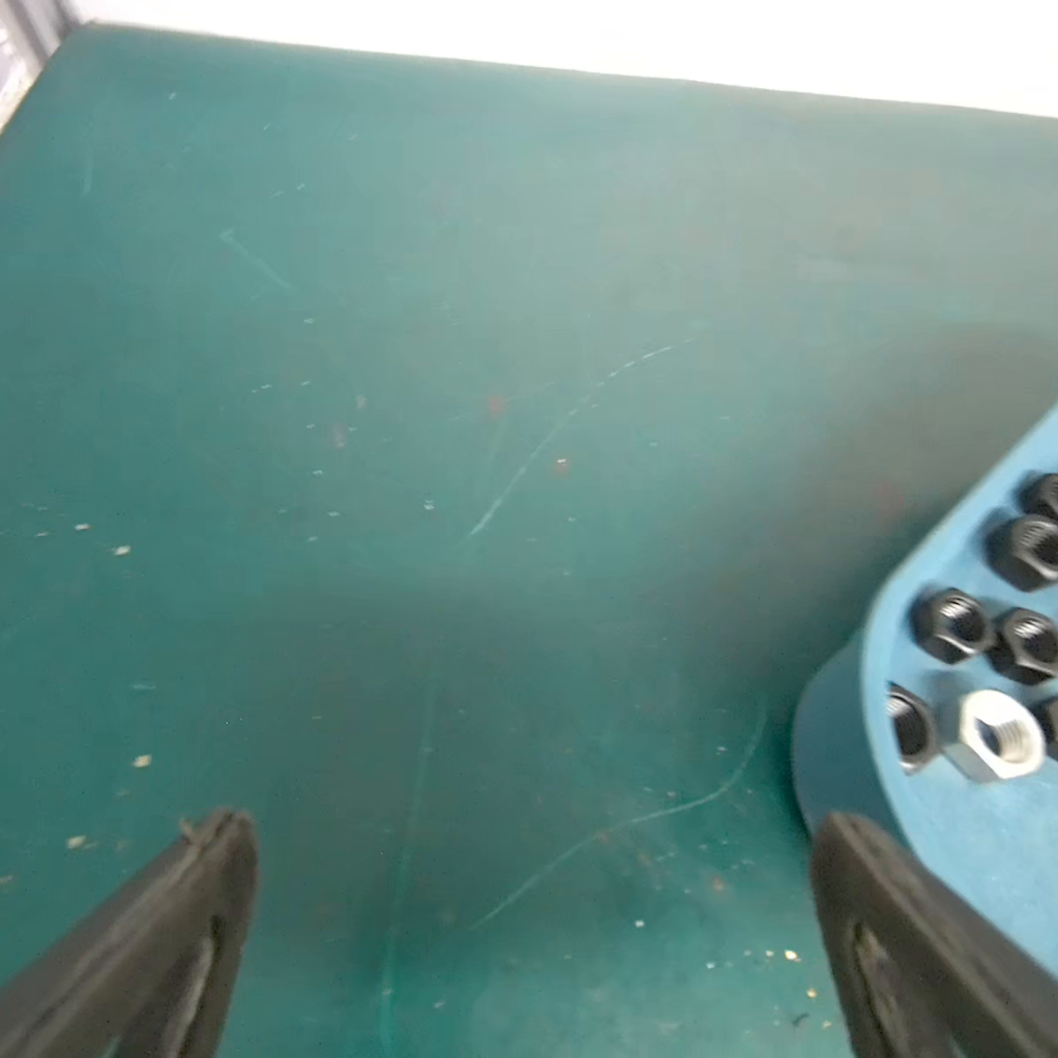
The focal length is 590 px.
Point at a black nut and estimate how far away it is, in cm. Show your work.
Position in the image: (1029, 655)
Edges: (1020, 682), (1042, 615)
Apparent size = √((1042 − 1020)² + (682 − 615)²) = 71 px
True size ≈ 2.4 cm
Depth = focal length × true size ÷ apparent size = 590 × 2.4 ÷ 71 = 19.9 cm
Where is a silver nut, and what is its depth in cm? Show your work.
Position in the image: (994, 747)
Edges: (961, 771), (1024, 708)
Apparent size = √((1024 − 961)² + (771 − 708)²) = 89 px
True size ≈ 2.7 cm
Depth = focal length × true size ÷ apparent size = 590 × 2.7 ÷ 89 = 17.9 cm
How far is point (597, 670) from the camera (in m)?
0.186
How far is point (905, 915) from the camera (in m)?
0.074
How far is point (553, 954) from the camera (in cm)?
15.0
